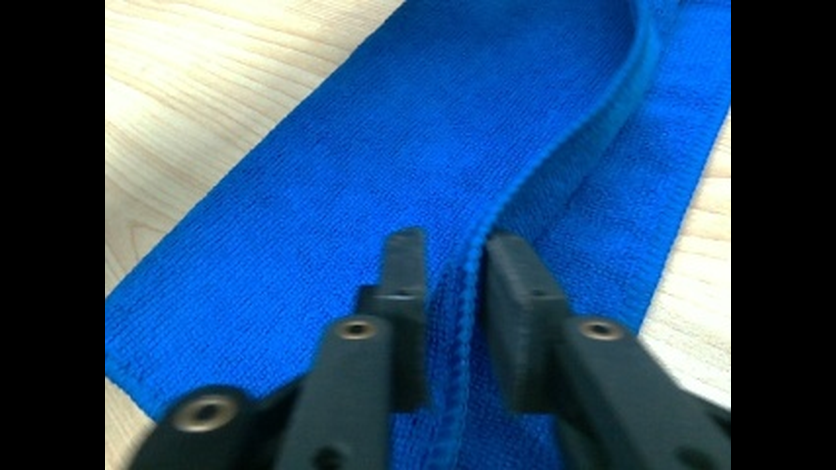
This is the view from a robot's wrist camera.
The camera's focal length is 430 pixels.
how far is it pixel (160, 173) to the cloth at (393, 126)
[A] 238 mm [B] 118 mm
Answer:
B
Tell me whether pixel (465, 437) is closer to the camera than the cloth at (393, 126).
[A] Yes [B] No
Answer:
A
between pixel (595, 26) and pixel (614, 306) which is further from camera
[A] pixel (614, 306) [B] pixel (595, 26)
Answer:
B
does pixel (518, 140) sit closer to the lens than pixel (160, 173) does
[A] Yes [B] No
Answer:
A
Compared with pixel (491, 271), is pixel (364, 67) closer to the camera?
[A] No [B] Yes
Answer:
A
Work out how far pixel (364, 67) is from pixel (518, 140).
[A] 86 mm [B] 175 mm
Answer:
A
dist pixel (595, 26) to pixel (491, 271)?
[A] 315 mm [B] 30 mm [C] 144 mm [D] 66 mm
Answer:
C
